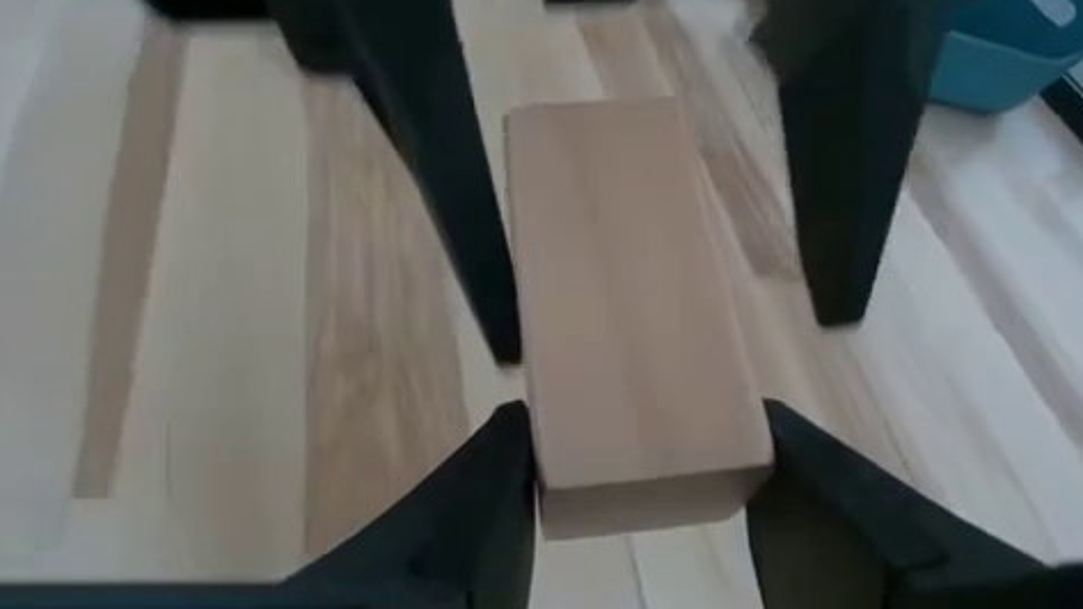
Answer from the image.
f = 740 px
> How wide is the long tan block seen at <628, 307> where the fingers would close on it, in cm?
2.8 centimetres
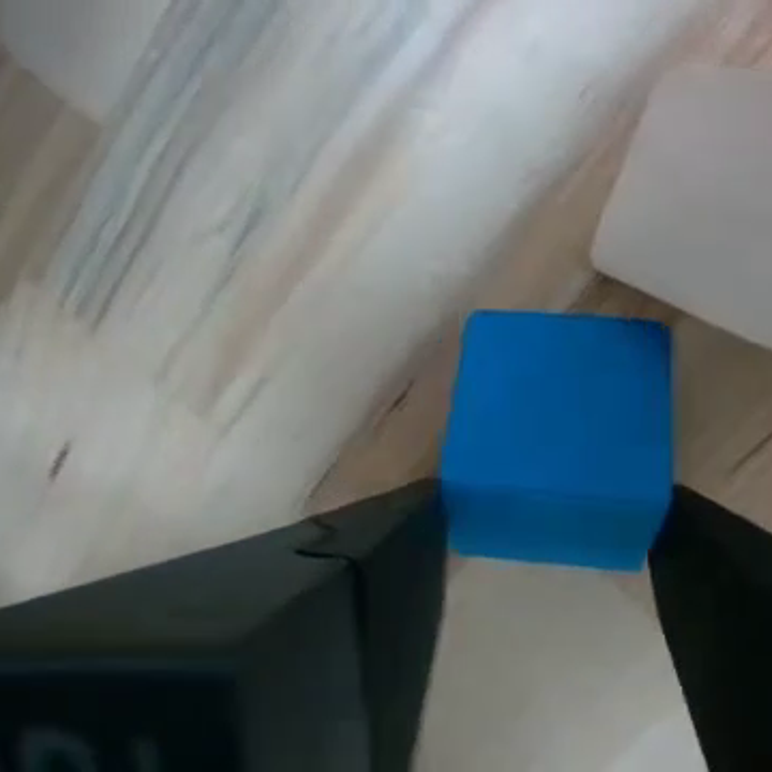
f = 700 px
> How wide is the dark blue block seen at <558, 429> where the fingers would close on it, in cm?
3.1 centimetres
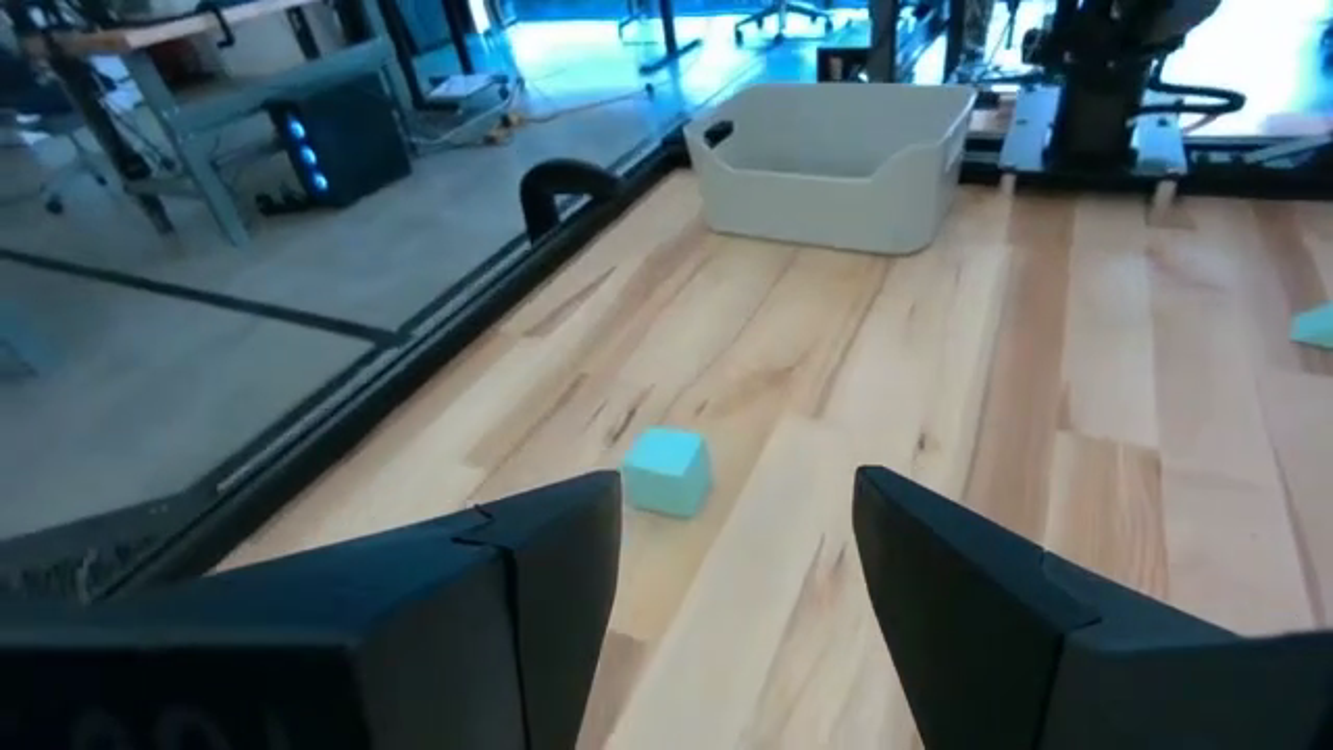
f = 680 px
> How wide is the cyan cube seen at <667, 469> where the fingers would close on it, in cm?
4.4 centimetres
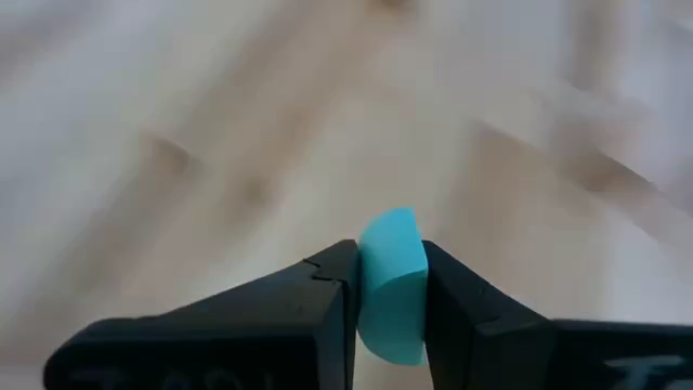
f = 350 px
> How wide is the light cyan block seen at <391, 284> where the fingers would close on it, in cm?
1.6 centimetres
